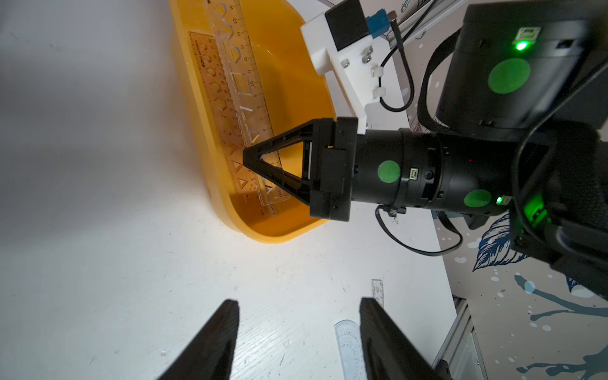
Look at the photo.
1. Under 26 cm from the camera, point (444,363)? Write 1 for yes and 0 for no.
0
2. What's the distance to point (81,277) from the camera position?
About 15.4 cm.
3. Depth reading at point (69,142)?
About 16.2 cm.
